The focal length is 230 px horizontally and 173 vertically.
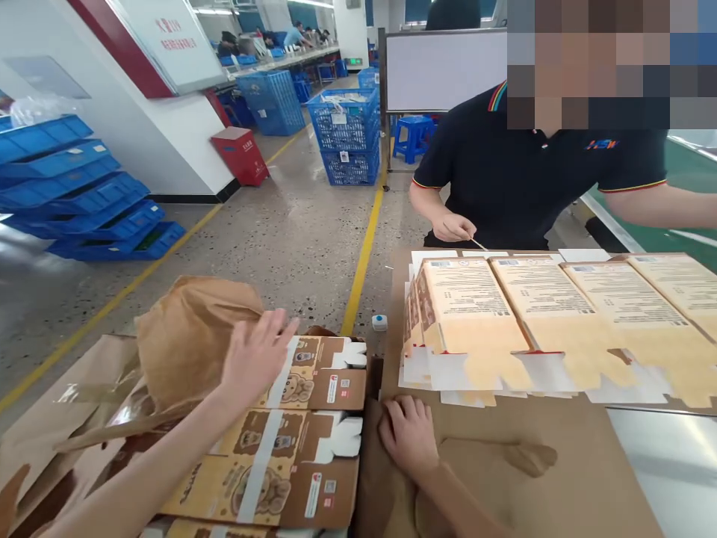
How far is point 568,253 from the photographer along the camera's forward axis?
32.3cm

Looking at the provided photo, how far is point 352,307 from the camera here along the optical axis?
1.33 m

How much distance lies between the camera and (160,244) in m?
1.89

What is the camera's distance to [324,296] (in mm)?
1404

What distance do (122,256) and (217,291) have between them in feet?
6.72

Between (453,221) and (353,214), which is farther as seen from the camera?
(353,214)

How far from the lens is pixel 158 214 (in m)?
1.94

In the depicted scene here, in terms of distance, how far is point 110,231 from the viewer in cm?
161.1

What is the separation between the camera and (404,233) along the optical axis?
170.8 cm

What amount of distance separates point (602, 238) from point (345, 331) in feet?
3.79

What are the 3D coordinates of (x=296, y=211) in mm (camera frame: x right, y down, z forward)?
(-510, -636, 1993)

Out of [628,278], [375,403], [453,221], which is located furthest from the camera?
[453,221]

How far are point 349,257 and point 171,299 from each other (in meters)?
1.21

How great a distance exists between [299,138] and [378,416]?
3.72 metres

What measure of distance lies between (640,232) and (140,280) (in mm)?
2597

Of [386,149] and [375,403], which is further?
[386,149]

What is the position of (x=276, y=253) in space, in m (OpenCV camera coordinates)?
(-0.565, -0.146, 1.683)

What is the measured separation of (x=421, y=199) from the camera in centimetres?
66.3

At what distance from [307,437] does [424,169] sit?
81.8cm

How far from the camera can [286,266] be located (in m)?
1.59

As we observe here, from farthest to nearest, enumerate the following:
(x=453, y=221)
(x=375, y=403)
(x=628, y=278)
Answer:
(x=453, y=221) → (x=375, y=403) → (x=628, y=278)

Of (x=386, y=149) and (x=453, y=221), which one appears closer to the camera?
(x=453, y=221)

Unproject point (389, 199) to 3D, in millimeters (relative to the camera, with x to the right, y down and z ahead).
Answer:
(277, -810, 2039)
